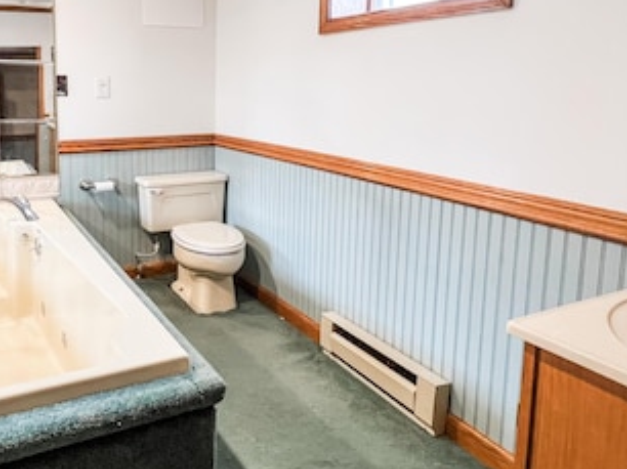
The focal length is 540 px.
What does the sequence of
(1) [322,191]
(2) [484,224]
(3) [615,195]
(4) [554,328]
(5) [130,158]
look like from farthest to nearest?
(5) [130,158], (1) [322,191], (2) [484,224], (3) [615,195], (4) [554,328]

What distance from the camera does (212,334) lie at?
266cm

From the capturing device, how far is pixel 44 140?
8.99ft

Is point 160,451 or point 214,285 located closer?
point 160,451

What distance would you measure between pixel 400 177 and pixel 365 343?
697 mm

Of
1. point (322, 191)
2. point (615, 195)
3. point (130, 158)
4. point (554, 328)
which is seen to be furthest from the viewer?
point (130, 158)

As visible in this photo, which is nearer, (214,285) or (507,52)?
(507,52)

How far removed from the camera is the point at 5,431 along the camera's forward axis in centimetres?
105

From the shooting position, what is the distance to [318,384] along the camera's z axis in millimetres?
2334

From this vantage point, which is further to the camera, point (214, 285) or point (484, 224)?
point (214, 285)

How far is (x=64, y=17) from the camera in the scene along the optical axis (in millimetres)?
2607

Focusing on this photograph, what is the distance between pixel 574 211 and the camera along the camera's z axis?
1.63m

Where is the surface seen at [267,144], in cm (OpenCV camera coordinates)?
(-26, -49, 286)

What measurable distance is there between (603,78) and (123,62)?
2.34m

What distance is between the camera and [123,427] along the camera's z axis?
1.18 m

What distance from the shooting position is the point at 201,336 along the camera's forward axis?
263cm

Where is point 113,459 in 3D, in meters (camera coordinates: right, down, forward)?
(-0.45, 0.48, 1.20)

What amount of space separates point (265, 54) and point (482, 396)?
1836mm

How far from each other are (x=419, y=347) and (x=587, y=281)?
70 cm

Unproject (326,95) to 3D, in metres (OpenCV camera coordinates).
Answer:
(0.04, -0.64, 2.41)

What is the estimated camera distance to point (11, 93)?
103 inches

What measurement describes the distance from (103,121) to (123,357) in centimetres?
195

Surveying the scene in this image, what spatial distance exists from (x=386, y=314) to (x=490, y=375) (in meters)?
0.47
